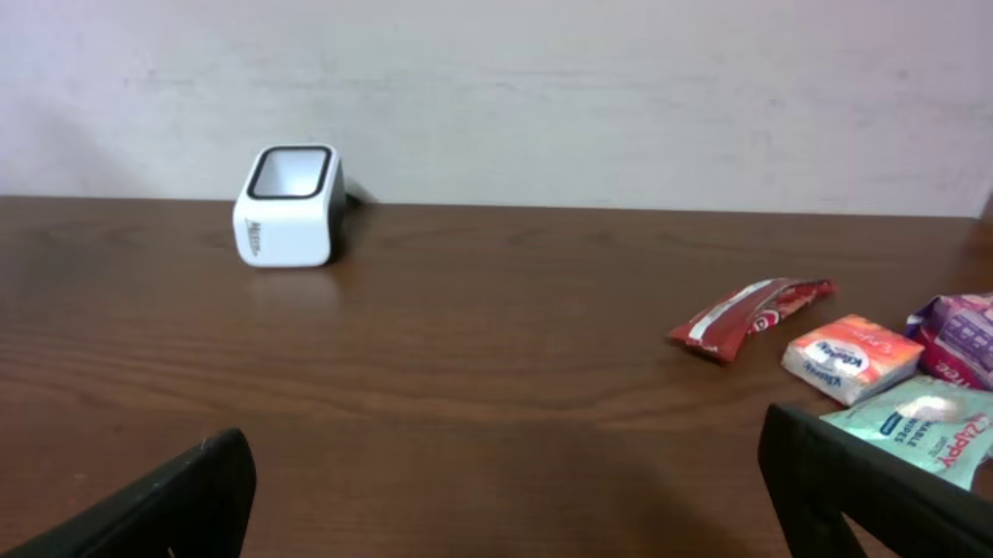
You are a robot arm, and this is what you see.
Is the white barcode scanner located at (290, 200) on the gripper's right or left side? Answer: Hmm, left.
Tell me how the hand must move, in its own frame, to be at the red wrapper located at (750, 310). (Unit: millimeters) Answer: The fingertips will meet the red wrapper located at (750, 310) after a gripper-frame move of 195mm to the right, 111mm down and 266mm forward.
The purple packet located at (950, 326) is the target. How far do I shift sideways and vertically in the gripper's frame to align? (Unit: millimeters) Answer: Aligning the claw with the purple packet located at (950, 326) in the end effector's frame takes 309mm to the right and 99mm down.
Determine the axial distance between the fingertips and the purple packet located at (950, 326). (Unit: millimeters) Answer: Close to 224mm.
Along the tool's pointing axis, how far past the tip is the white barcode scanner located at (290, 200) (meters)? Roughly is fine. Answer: 0.38m in the pointing direction.
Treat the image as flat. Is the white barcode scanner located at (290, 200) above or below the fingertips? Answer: In the image, the white barcode scanner located at (290, 200) is above the fingertips.
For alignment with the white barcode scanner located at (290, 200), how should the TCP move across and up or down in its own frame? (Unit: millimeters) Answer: Move the gripper 187mm to the left and 56mm down.
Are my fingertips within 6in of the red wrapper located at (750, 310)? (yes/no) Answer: no
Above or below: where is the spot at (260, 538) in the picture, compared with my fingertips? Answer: The spot at (260, 538) appears below the fingertips in the picture.
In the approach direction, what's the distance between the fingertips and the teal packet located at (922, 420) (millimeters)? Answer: Still 147mm.
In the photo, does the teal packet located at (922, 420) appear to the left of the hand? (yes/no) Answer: no
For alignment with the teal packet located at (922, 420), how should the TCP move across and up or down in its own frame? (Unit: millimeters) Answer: Aligning the claw with the teal packet located at (922, 420) in the end effector's frame takes 236mm to the right and 115mm down.
